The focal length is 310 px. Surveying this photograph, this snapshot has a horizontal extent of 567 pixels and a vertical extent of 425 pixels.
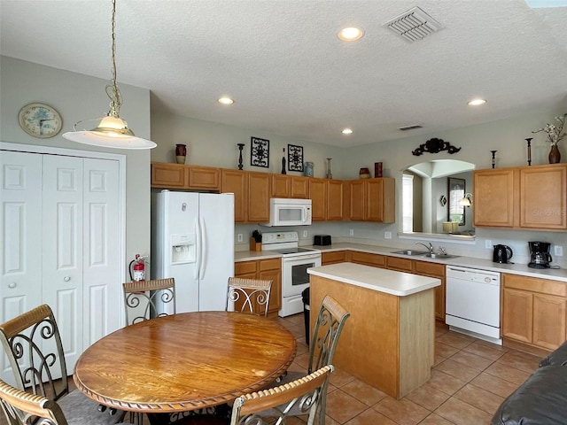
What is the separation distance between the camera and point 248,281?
259cm

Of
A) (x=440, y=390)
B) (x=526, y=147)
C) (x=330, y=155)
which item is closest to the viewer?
(x=440, y=390)

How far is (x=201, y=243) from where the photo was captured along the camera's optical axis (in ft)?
11.1

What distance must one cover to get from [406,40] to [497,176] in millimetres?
2545

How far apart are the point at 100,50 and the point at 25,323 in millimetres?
1944

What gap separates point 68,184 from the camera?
2.70 meters

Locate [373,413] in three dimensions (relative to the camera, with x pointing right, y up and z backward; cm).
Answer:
(68, -153, -233)

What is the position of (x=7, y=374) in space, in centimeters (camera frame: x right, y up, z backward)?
(-223, -131, -247)

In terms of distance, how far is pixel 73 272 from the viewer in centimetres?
273

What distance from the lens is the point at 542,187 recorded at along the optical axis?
134 inches

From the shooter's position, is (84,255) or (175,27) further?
(84,255)

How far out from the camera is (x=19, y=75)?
8.14ft

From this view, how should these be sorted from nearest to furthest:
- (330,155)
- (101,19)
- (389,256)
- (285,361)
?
(285,361) < (101,19) < (389,256) < (330,155)

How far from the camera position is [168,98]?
336cm

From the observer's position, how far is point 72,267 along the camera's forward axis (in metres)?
2.72

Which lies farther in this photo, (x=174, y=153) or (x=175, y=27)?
(x=174, y=153)

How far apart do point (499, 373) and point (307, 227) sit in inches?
129

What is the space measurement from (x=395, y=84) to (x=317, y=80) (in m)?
0.76

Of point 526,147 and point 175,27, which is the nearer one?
point 175,27

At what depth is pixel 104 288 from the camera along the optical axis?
287 cm

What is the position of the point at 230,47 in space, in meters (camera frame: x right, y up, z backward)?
(-0.39, 1.21, -2.25)

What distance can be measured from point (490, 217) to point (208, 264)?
138 inches

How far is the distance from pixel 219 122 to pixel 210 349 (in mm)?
3374
